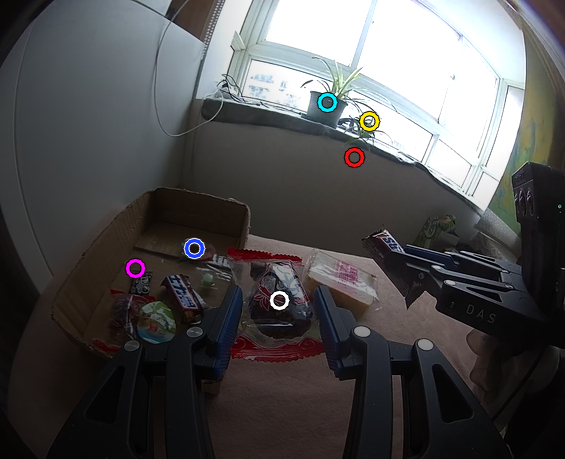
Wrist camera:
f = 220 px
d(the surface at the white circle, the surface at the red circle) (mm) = 741
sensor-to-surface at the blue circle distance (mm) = 284
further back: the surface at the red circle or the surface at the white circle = surface at the red circle
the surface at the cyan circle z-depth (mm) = 661
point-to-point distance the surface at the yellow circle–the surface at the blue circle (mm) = 646
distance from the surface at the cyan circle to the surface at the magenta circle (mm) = 759
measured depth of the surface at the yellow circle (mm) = 593
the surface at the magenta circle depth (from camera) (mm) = 240
